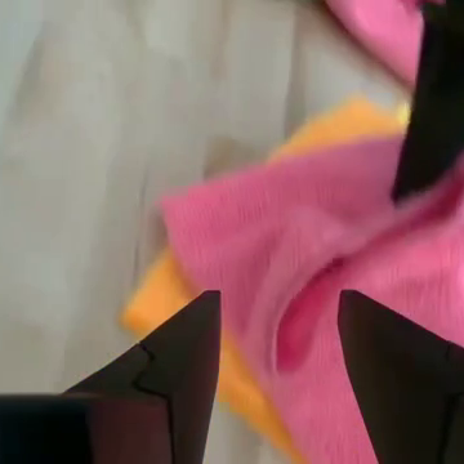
In which direction and by how much should the end effector translate sideways to align with the orange towel near <357, 121>? Answer in mm. No need to be exact. Return JSON. Use signs: + is right.
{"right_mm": 55}
How far in the gripper's pointing direction does the pink towel near <291, 232> lie beyond the fingertips? Answer in mm. No need to be exact. Return JSON.
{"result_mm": 82}
Along the approach direction, how far must the gripper still advance to reach the orange towel near <357, 121>? Answer in mm. No need to be exact. Return JSON.
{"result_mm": 160}
Estimate the left/right move needed to align the gripper with the pink towel near <291, 232>. Answer in mm. No need to be exact. Return JSON. Use signs: + is right.
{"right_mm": 9}
